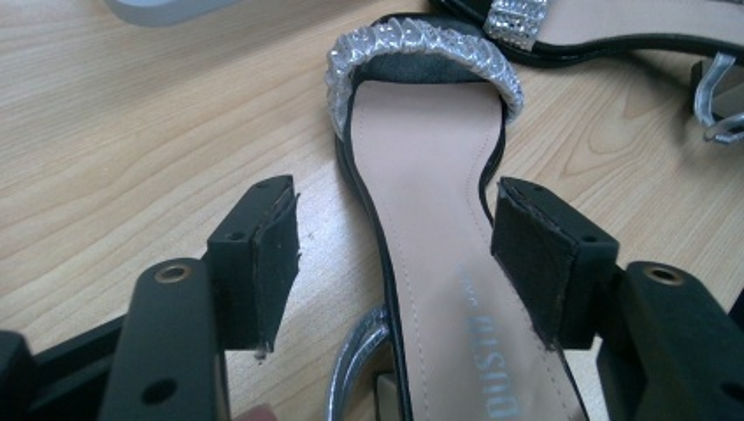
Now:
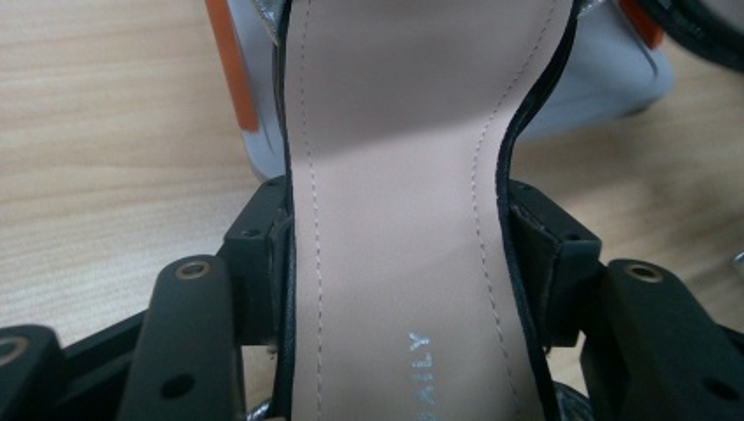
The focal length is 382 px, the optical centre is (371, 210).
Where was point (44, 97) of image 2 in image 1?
out of view
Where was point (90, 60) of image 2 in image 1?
out of view
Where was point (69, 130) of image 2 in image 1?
out of view
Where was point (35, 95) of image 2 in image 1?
out of view
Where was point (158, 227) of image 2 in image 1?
[45, 63]
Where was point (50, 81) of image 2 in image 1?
out of view
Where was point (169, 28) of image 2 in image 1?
out of view
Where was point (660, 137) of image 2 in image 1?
out of view
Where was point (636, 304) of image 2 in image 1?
on the gripper
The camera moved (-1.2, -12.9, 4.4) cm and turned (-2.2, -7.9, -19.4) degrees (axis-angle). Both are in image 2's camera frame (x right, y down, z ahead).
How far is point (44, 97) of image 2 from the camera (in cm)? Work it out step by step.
In image 1: out of view, so can't triangulate
Depth by eye ~ 16.2 cm
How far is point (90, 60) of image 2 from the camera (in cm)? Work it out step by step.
In image 1: out of view, so can't triangulate
Depth by eye ~ 17.1 cm
